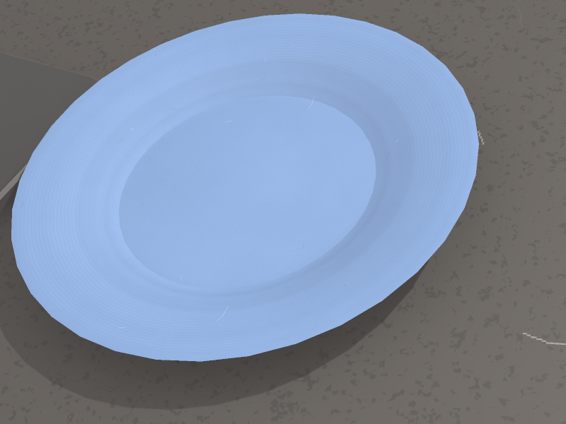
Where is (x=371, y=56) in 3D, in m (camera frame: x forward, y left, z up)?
(0.426, -0.035, 0.062)

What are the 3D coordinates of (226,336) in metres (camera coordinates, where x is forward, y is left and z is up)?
(0.345, 0.018, -0.040)

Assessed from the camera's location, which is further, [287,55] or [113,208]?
[287,55]

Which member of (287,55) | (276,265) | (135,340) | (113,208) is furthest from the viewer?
(287,55)

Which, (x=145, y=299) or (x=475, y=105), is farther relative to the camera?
(x=475, y=105)

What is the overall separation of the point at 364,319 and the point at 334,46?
0.13 m

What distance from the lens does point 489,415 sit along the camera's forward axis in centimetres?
32.2

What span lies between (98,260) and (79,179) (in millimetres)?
44

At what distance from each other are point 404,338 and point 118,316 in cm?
9.6

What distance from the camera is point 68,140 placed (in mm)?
430

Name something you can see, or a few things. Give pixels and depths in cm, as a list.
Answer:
- plate (245, 187): 40.4 cm

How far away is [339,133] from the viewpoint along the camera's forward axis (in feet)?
1.35

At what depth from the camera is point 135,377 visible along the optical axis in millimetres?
360

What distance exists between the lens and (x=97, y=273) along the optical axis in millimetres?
381

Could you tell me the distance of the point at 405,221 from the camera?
0.36 m

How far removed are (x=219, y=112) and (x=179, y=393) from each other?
5.19 inches

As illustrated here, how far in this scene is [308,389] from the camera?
0.34m

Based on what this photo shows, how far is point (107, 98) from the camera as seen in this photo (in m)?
0.44
